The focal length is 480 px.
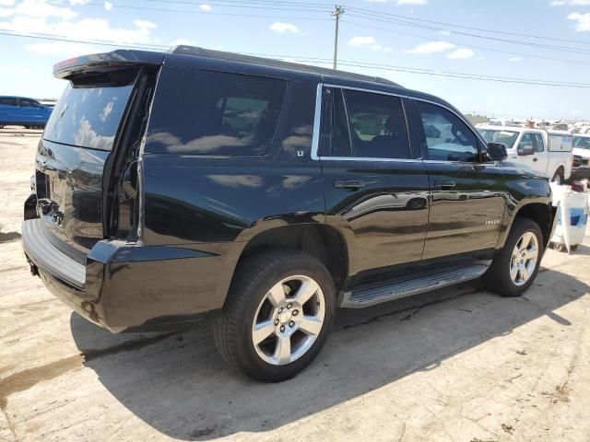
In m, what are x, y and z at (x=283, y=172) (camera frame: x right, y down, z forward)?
(-0.07, -0.29, 2.89)

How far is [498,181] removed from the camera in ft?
14.7

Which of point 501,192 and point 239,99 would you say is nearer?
point 239,99

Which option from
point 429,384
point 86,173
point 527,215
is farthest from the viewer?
point 527,215

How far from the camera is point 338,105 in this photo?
3.34 meters

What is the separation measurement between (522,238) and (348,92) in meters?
2.76

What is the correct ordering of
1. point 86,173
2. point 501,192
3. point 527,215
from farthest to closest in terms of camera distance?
point 527,215, point 501,192, point 86,173

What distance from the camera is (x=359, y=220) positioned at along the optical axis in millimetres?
3271

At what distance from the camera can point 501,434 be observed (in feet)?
8.95

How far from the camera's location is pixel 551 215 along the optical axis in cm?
533

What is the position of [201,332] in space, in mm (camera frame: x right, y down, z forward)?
(-731, 876, 3766)

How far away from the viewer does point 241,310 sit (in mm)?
2777

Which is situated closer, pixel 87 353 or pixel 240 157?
pixel 240 157

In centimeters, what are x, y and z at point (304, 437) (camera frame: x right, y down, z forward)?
(5, 117, 259)

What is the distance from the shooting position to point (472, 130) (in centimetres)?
445

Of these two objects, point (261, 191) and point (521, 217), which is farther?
point (521, 217)

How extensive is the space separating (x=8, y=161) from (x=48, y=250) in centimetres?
1197

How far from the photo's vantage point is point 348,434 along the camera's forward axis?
2641 millimetres

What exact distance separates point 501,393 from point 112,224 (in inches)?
104

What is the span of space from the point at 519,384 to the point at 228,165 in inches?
96.4

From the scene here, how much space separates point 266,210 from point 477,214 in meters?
2.35

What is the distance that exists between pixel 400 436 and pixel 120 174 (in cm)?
208

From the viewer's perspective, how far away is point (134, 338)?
11.7 feet
